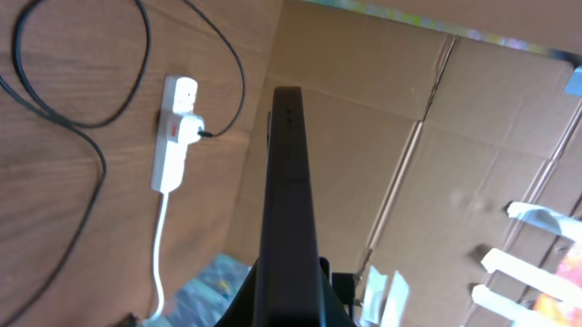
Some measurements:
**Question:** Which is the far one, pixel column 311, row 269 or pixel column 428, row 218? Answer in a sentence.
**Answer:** Ranking pixel column 311, row 269 and pixel column 428, row 218 by depth, the farther comes out as pixel column 428, row 218.

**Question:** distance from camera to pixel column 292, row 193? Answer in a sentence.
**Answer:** The camera's distance to pixel column 292, row 193 comes out to 87 mm.

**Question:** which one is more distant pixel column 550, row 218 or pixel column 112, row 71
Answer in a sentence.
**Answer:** Out of pixel column 550, row 218 and pixel column 112, row 71, the one further from the camera is pixel column 550, row 218.

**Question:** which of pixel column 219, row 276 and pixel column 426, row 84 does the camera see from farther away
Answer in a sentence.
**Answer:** Of pixel column 219, row 276 and pixel column 426, row 84, the one farther from the camera is pixel column 219, row 276.

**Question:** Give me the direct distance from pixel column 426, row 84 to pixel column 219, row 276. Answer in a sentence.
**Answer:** Between pixel column 426, row 84 and pixel column 219, row 276, the distance is 886 mm.

